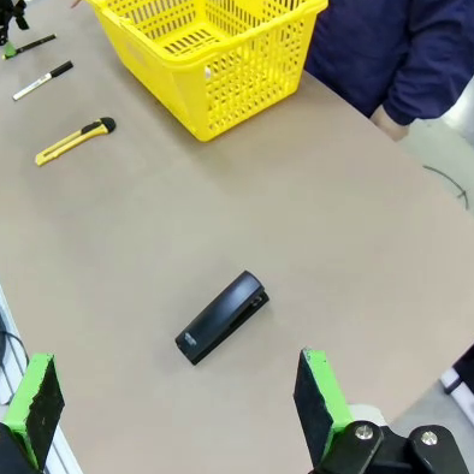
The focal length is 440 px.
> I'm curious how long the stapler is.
115 mm
